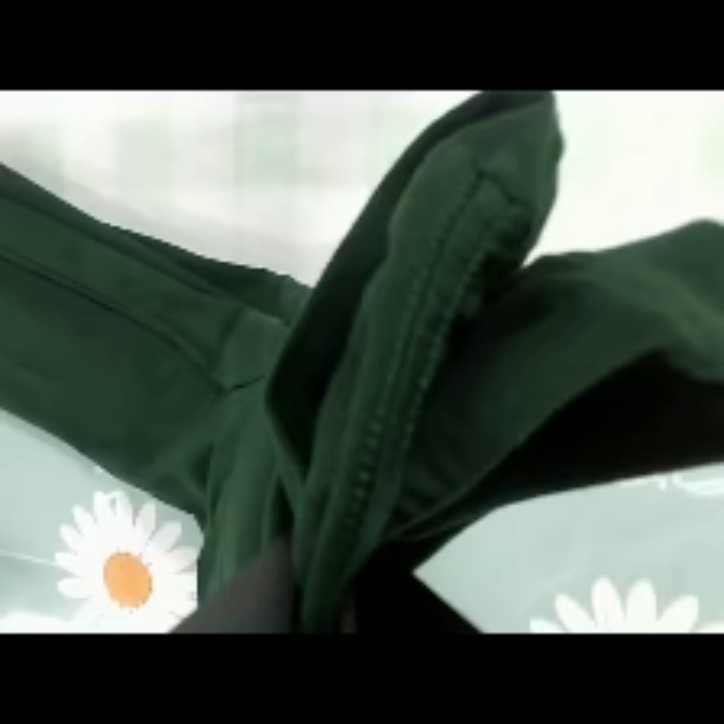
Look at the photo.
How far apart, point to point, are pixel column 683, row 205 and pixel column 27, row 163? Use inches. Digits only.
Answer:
15
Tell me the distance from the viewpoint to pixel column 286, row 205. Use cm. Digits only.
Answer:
42
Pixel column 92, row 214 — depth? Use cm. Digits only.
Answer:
47
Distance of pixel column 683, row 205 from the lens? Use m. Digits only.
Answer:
0.35
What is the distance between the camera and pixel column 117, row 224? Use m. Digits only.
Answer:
0.47
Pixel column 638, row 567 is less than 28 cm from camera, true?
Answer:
No
